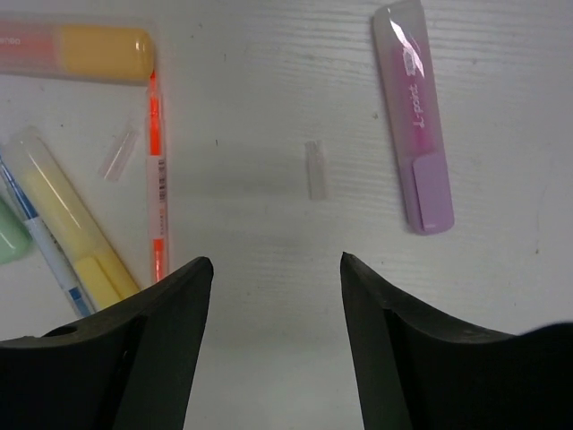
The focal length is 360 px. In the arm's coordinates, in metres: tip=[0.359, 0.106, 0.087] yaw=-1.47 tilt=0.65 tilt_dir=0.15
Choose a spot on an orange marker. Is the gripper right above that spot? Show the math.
Orange marker: pixel (156, 157)
Spot straight below the gripper: (284, 227)
Offset right in the picture ≈ -0.069 m
Offset up in the picture ≈ 0.041 m
Picture right, in the arm's axes = (cos(yaw), sin(yaw)) = (cos(-1.47), sin(-1.47)) = (0.101, -0.995)
Picture up, in the arm's axes = (-sin(yaw), cos(yaw)) = (0.995, 0.101)
Move = offset right · picture right + offset up · picture up = -0.069 · (0.101, -0.995) + 0.041 · (0.995, 0.101) = (0.034, 0.073) m
Target = tip + move = (0.359, 0.106) + (0.034, 0.073) = (0.393, 0.179) m
Distance to move = √(0.034² + 0.073²) = 0.081 m
Lined up (within 0.02 m)? 0.081 ≥ 0.02, so no
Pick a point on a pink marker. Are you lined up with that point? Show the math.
Pink marker: pixel (400, 33)
Spot straight below the gripper: (284, 227)
Offset right in the picture ≈ 0.059 m
Offset up in the picture ≈ 0.099 m
Picture right, in the arm's axes = (cos(yaw), sin(yaw)) = (cos(-1.47), sin(-1.47)) = (0.101, -0.995)
Picture up, in the arm's axes = (-sin(yaw), cos(yaw)) = (0.995, 0.101)
Move = offset right · picture right + offset up · picture up = 0.059 · (0.101, -0.995) + 0.099 · (0.995, 0.101) = (0.104, -0.049) m
Target = tip + move = (0.359, 0.106) + (0.104, -0.049) = (0.463, 0.057) m
Distance to move = √(0.104² + (-0.049)²) = 0.115 m
Lined up (within 0.02 m)? 0.115 ≥ 0.02, so no
